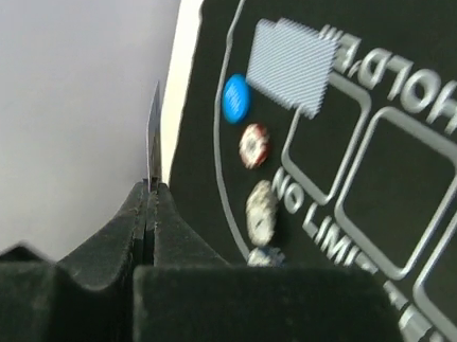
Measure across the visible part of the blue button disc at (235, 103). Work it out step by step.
True size ≈ 5.4 cm
Opposite edges: (234, 123), (238, 75)
Apparent size = √((238 - 234)² + (123 - 75)²) = 48 px
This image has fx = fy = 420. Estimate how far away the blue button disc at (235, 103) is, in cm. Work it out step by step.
Distance = focal length × true size / apparent size = 420 × 5.4 / 48 = 47.2 cm
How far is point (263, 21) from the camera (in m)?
0.418
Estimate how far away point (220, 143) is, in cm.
51.3
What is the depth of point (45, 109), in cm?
70.8
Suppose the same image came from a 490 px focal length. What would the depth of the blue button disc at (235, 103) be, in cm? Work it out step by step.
Distance = focal length × true size / apparent size = 490 × 5.4 / 48 = 55.1 cm
